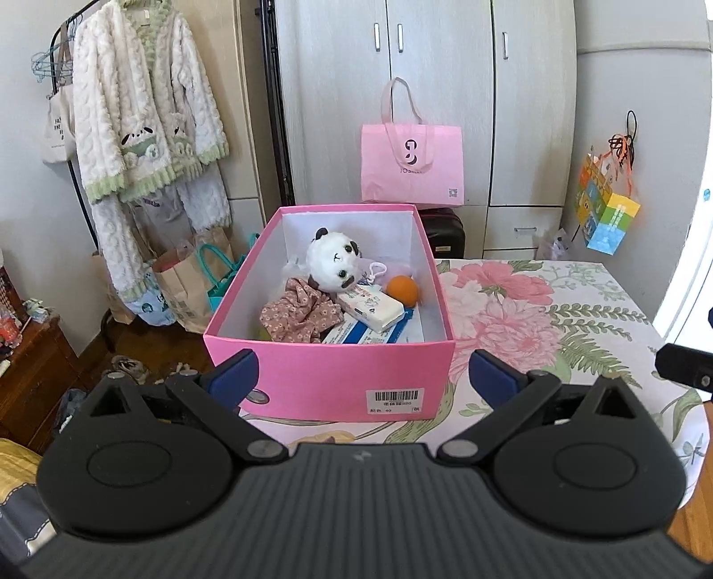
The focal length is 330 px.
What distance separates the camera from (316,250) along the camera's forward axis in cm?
39.6

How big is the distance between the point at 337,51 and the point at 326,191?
1.598ft

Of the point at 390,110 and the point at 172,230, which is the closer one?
the point at 390,110

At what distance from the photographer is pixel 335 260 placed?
0.39 metres

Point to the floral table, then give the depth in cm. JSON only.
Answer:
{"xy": [534, 321], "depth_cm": 40.9}

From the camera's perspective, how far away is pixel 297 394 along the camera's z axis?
279mm

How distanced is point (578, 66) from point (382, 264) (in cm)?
118.2

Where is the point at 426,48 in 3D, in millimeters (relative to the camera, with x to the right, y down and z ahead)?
(209, -717, 861)

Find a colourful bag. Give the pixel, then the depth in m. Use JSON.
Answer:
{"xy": [608, 216], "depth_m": 0.716}

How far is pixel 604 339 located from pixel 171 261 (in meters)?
1.29

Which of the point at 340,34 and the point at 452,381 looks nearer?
the point at 452,381

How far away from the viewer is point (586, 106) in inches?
34.79

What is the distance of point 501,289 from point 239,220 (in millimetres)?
1128

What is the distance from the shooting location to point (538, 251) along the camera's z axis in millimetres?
1238

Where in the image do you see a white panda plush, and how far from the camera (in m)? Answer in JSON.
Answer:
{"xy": [333, 263], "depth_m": 0.384}

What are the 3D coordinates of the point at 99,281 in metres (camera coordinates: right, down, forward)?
(-1.205, 0.028, 1.191)

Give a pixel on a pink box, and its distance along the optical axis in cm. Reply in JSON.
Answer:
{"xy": [330, 379], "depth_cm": 26.3}

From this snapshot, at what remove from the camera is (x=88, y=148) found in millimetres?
589

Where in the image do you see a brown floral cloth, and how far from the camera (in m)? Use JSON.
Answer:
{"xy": [301, 316], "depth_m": 0.357}

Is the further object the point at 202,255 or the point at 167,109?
the point at 202,255

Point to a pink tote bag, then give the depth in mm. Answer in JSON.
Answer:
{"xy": [411, 163], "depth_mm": 961}

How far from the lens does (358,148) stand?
3.446 feet

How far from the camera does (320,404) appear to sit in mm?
285
